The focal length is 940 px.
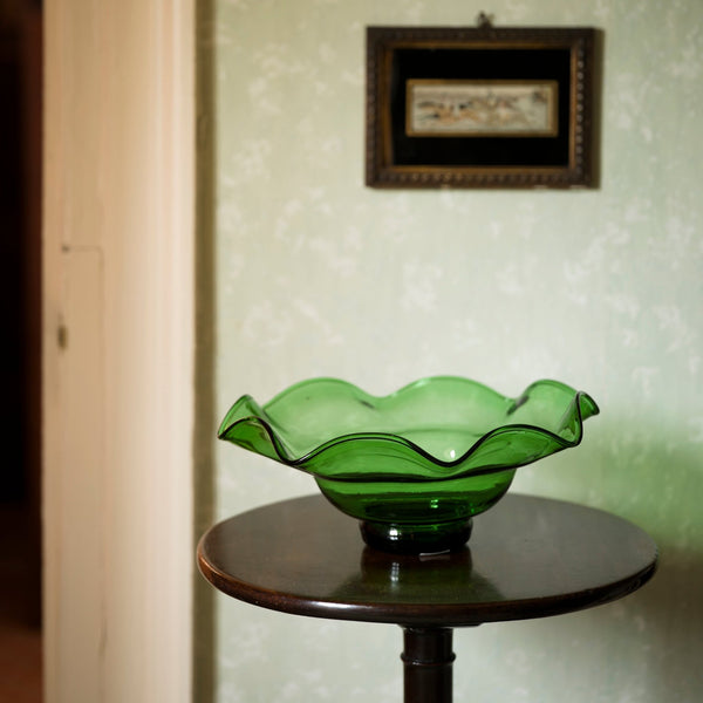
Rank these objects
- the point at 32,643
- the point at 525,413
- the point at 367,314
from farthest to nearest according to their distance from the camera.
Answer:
1. the point at 32,643
2. the point at 367,314
3. the point at 525,413

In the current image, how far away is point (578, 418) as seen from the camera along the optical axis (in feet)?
3.93

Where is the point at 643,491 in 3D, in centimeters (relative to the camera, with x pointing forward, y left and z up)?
(179, -56, -27)

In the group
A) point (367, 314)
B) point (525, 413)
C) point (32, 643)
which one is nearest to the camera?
point (525, 413)

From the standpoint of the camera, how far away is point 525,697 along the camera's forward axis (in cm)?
179

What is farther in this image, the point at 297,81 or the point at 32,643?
the point at 32,643

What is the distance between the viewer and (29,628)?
122 inches

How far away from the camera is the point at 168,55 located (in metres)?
1.69

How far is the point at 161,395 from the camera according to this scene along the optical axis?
1.75 metres

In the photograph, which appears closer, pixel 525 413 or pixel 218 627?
pixel 525 413

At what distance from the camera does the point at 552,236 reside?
5.74 feet

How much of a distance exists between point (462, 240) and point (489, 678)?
0.83 meters

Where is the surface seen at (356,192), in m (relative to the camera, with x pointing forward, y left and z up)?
(1.74, -0.01, 0.29)

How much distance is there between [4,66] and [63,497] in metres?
3.36

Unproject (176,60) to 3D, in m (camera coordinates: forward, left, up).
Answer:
(1.68, 0.31, 0.52)

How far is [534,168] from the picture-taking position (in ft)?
5.66

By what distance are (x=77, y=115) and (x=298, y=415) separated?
783 mm

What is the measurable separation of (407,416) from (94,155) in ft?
2.66

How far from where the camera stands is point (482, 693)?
1791mm

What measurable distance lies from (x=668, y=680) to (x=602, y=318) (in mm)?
704

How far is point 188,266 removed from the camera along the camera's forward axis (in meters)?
1.70

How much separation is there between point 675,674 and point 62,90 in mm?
1631
